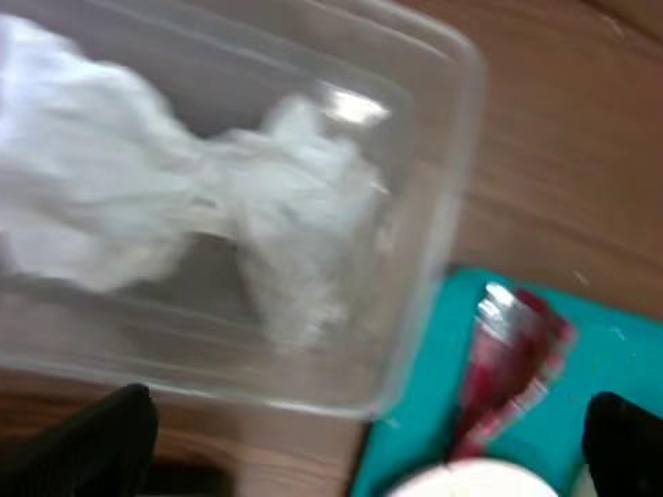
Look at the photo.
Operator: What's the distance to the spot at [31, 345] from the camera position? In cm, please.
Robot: 28.3 cm.
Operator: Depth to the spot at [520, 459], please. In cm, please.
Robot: 33.6 cm.
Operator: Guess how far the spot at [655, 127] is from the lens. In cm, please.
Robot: 33.6 cm.
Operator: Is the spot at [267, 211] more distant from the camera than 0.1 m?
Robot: Yes.
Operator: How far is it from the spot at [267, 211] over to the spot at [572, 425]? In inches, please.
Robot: 11.5 in.
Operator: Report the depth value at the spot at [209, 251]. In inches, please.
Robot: 11.5 in.
